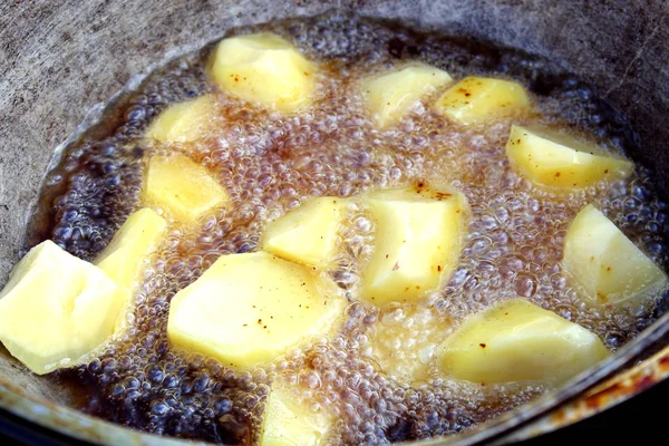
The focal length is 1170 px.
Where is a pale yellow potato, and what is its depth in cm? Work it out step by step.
Position in the image: (252, 310)
Opposite edges: (167, 323), (341, 297)
Apparent span = √((341 - 167)² + (323 - 297)²) = 176 px
Physical span ≈ 6.2 cm
Depth = focal length · physical span / apparent span = 1170 · 6.2 / 176 = 41.2 cm
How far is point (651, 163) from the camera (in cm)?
47.9
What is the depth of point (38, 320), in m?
0.408
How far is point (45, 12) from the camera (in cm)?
46.7
